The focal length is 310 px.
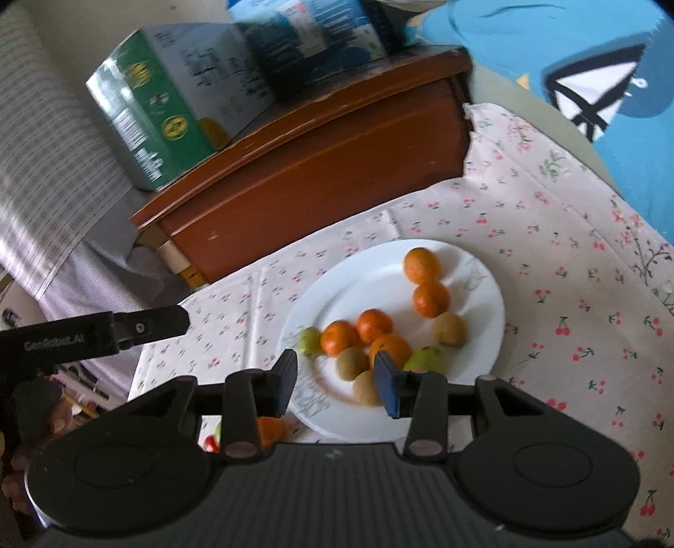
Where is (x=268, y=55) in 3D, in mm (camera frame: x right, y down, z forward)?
(-123, -433, 474)

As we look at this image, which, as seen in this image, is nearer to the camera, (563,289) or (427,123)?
(563,289)

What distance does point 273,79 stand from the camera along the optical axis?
0.513 metres

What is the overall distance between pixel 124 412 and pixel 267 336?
0.921 ft

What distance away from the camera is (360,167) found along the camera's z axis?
37.3cm

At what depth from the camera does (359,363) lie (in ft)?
0.764

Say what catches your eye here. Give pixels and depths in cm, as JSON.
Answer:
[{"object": "white plate", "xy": [485, 321], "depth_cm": 22.1}, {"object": "kiwi", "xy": [353, 363], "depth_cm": 23.3}]

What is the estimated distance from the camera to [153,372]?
0.393 meters

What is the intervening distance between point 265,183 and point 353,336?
0.233 metres

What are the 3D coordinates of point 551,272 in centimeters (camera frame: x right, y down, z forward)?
(19.3, -0.9, 22.8)

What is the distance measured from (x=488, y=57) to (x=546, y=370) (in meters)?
0.283

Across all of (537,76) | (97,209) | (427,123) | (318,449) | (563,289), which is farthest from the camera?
(97,209)

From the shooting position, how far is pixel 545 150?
0.203 meters

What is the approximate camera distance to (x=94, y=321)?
11.9 centimetres

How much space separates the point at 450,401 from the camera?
84 mm

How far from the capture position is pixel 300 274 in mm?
389

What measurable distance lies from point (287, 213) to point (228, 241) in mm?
100

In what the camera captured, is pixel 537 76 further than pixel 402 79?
No
